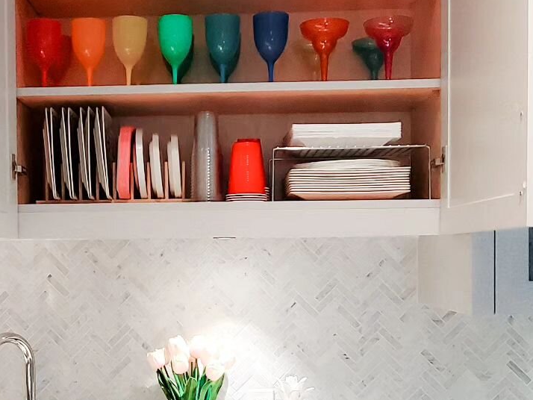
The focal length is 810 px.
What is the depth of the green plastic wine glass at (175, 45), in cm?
171.4
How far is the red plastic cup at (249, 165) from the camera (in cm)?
170.1
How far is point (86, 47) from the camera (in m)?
1.717
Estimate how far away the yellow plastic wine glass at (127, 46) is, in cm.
171.7
